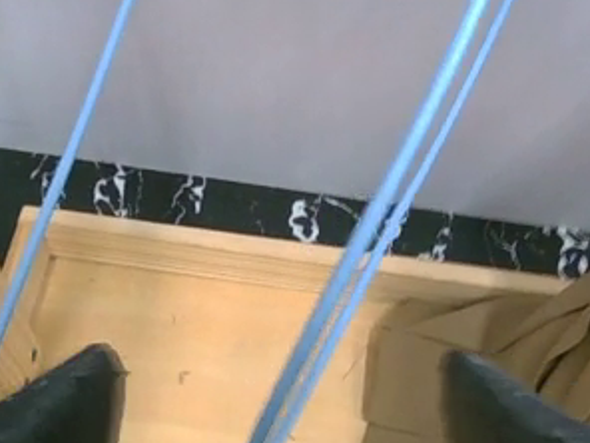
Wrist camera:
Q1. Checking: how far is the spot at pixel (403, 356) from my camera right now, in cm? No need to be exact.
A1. approx. 57 cm

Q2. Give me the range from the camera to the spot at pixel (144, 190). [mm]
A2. approx. 656 mm

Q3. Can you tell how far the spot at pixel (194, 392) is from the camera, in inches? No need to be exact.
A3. approx. 22 in

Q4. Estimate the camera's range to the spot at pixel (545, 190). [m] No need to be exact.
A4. approx. 0.64 m

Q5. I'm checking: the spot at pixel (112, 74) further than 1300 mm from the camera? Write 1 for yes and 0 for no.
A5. 0

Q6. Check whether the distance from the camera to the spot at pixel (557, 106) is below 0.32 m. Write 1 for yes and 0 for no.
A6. 0

